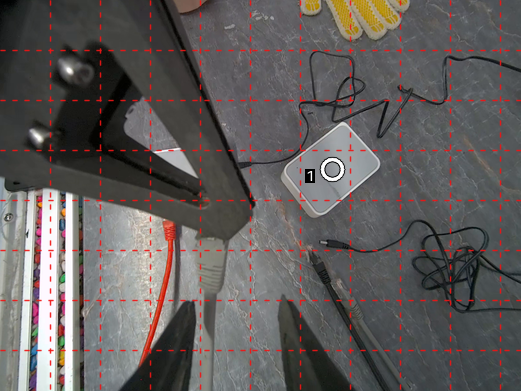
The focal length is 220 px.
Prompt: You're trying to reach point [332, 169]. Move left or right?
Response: From what I can see, right.

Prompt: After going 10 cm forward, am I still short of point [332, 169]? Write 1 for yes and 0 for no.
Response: 1

